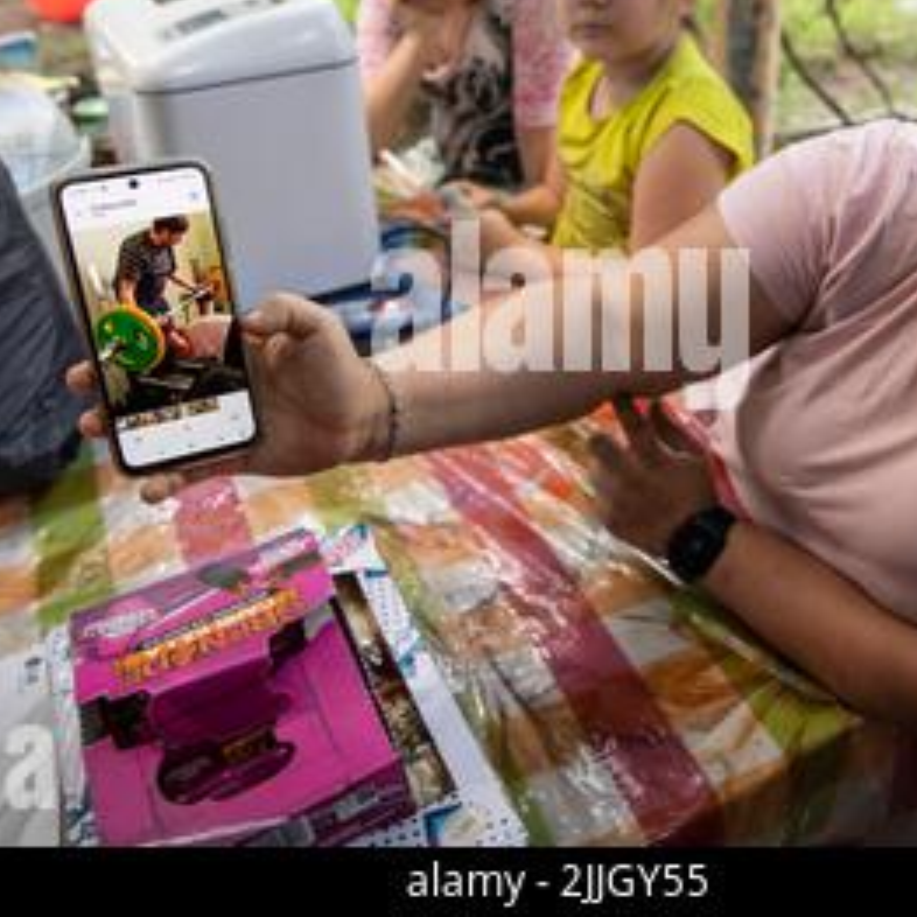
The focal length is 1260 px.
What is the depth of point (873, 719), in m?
0.747
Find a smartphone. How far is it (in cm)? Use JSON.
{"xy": [159, 313], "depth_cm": 73.6}
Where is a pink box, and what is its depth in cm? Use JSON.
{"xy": [232, 708], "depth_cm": 68.2}
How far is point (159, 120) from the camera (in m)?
0.983
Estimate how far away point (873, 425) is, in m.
0.780
